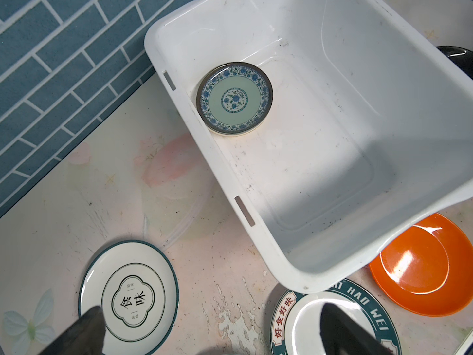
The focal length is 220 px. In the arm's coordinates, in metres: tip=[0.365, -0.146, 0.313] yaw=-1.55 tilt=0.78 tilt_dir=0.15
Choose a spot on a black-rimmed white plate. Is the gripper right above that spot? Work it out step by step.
Black-rimmed white plate: pixel (129, 282)
Spot straight below the gripper: (230, 275)
Offset right in the picture ≈ -0.181 m
Offset up in the picture ≈ -0.010 m
Picture right, in the arm's axes = (cos(yaw), sin(yaw)) = (cos(-1.55), sin(-1.55)) = (0.021, -1.000)
Picture up, in the arm's axes = (-sin(yaw), cos(yaw)) = (1.000, 0.021)
Move = offset right × picture right + offset up × picture up = -0.181 × (0.021, -1.000) + (-0.010) × (1.000, 0.021) = (-0.014, 0.181) m
New position = tip + move = (0.365, -0.146) + (-0.014, 0.181) = (0.351, 0.035) m
Distance to move = √((-0.014)² + 0.181²) = 0.182 m
Lined up (within 0.02 m)? 0.182 ≥ 0.02, so no
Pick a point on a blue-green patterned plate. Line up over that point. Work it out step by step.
Blue-green patterned plate: pixel (233, 101)
Spot straight below the gripper: (230, 275)
Offset right in the picture ≈ 0.019 m
Offset up in the picture ≈ 0.308 m
Picture right, in the arm's axes = (cos(yaw), sin(yaw)) = (cos(-1.55), sin(-1.55)) = (0.021, -1.000)
Picture up, in the arm's axes = (-sin(yaw), cos(yaw)) = (1.000, 0.021)
Move = offset right × picture right + offset up × picture up = 0.019 × (0.021, -1.000) + 0.308 × (1.000, 0.021) = (0.308, -0.013) m
New position = tip + move = (0.365, -0.146) + (0.308, -0.013) = (0.673, -0.159) m
Distance to move = √(0.308² + (-0.013)²) = 0.308 m
Already lined up (within 0.02 m)? 0.308 ≥ 0.02, so no
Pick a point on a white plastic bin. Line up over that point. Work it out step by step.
White plastic bin: pixel (382, 138)
Spot straight below the gripper: (230, 275)
Offset right in the picture ≈ 0.272 m
Offset up in the picture ≈ 0.209 m
Picture right, in the arm's axes = (cos(yaw), sin(yaw)) = (cos(-1.55), sin(-1.55)) = (0.021, -1.000)
Picture up, in the arm's axes = (-sin(yaw), cos(yaw)) = (1.000, 0.021)
Move = offset right × picture right + offset up × picture up = 0.272 × (0.021, -1.000) + 0.209 × (1.000, 0.021) = (0.215, -0.268) m
New position = tip + move = (0.365, -0.146) + (0.215, -0.268) = (0.580, -0.414) m
Distance to move = √(0.215² + (-0.268)²) = 0.344 m
Already lined up (within 0.02 m)? 0.344 ≥ 0.02, so no
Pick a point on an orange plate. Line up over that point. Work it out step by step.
Orange plate: pixel (426, 269)
Spot straight below the gripper: (230, 275)
Offset right in the picture ≈ 0.308 m
Offset up in the picture ≈ 0.008 m
Picture right, in the arm's axes = (cos(yaw), sin(yaw)) = (cos(-1.55), sin(-1.55)) = (0.021, -1.000)
Picture up, in the arm's axes = (-sin(yaw), cos(yaw)) = (1.000, 0.021)
Move = offset right × picture right + offset up × picture up = 0.308 × (0.021, -1.000) + 0.008 × (1.000, 0.021) = (0.014, -0.308) m
New position = tip + move = (0.365, -0.146) + (0.014, -0.308) = (0.379, -0.454) m
Distance to move = √(0.014² + (-0.308)²) = 0.308 m
Already lined up (within 0.02 m)? 0.308 ≥ 0.02, so no
